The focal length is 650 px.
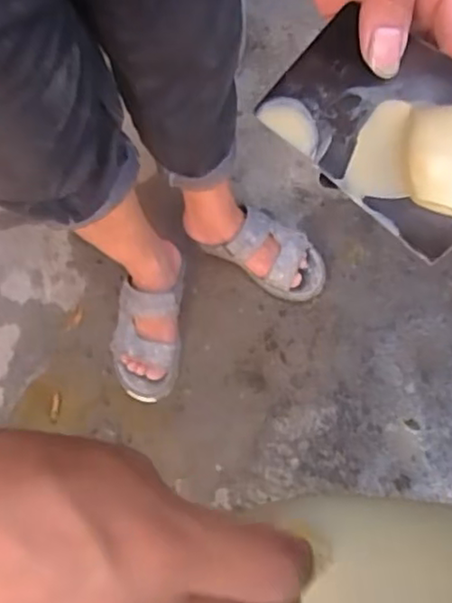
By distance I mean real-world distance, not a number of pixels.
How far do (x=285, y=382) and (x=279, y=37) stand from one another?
689 mm

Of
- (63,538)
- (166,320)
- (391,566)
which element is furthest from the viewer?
(166,320)

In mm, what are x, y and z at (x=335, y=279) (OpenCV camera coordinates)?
(184, -38, 1077)

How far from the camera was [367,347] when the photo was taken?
1015mm

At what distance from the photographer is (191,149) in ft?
2.782

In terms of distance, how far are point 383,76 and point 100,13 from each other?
1.480ft

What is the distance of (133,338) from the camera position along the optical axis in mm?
1025

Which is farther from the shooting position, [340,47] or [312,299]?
[312,299]

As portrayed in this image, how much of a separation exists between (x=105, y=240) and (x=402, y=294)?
48.5 centimetres

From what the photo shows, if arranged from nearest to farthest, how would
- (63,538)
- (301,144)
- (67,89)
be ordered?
(63,538), (301,144), (67,89)

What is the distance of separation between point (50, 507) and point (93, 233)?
70.8cm

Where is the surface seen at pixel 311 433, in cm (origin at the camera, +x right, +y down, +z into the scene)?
(13.3, 20.2, 98.9)

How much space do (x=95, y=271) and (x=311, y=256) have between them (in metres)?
0.373

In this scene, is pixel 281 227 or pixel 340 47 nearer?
pixel 340 47

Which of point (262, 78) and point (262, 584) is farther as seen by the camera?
point (262, 78)

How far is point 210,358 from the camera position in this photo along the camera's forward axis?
104.3 centimetres

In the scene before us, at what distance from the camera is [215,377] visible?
40.68 inches

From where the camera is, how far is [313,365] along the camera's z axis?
1026 millimetres

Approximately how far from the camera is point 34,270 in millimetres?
1139

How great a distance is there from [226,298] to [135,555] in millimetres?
901

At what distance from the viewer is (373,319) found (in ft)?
3.380

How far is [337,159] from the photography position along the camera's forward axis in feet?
0.964

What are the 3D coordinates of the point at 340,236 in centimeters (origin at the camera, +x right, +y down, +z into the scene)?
(19.7, -11.3, 109.9)
